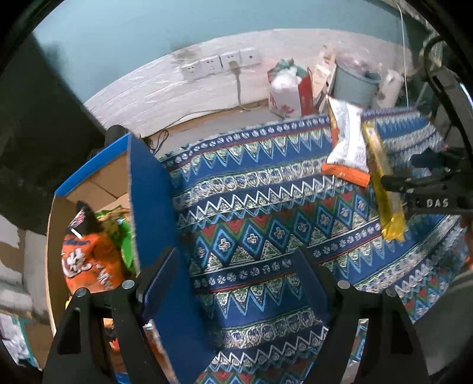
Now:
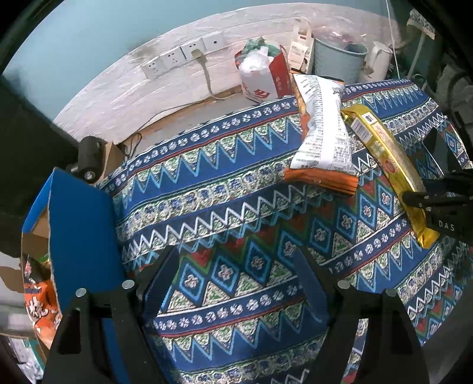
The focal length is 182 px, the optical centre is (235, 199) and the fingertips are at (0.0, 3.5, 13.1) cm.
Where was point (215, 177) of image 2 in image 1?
[271, 164]
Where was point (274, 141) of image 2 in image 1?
[313, 145]
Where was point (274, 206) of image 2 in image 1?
[313, 189]
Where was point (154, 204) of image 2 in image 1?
[221, 178]
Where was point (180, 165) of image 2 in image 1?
[243, 152]
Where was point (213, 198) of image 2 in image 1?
[270, 178]
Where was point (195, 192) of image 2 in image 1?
[256, 173]
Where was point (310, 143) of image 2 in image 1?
[341, 146]
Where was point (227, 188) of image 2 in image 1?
[280, 173]
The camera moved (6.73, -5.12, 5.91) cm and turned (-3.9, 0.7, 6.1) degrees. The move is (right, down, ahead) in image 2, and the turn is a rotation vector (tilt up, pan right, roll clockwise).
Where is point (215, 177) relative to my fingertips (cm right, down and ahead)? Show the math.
In image 1: (271, 164)
Lens distortion: small
Corrected for the turn = (271, 164) rotated by (3.9, -0.7, -6.1) degrees = (265, 147)
Shift in x = 265 - 215 = 50 px
Pixels from centre = 265 - 235 = 30 px
Depth = (focal length * move right - pixels from centre * move ahead) / shift = (182 * 6.73 - 30 * 5.91) / 50 = (1224.86 - 177.3) / 50 = 1047.56 / 50 = 21.0 cm
Right of the camera = (x - centre x) * depth / focal length = (215 - 235) * 21.0 / 182 = -2.3 cm
Down from the camera = (y - centre y) * depth / focal length = (177 - 199) * 21.0 / 182 = -2.5 cm
From the fingertips = (right, down, depth) - fingertips = (-2.3, -2.5, 21.0) - (0.0, 3.5, 13.1) = (-2.3, -6.0, 7.9) cm
Would closing now pinch that exact spot? no
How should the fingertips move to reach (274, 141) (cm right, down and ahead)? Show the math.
In image 1: (313, 145)
Lens distortion: too large to triangulate
Estimated depth ≈ 20.8 cm
Right of the camera ≈ 4.8 cm
Down from the camera ≈ -6.9 cm
From the fingertips = (right, down, depth) - fingertips = (4.8, -6.9, 20.8) - (0.0, 3.5, 13.1) = (4.8, -10.4, 7.7) cm
Would closing now pinch that exact spot? no
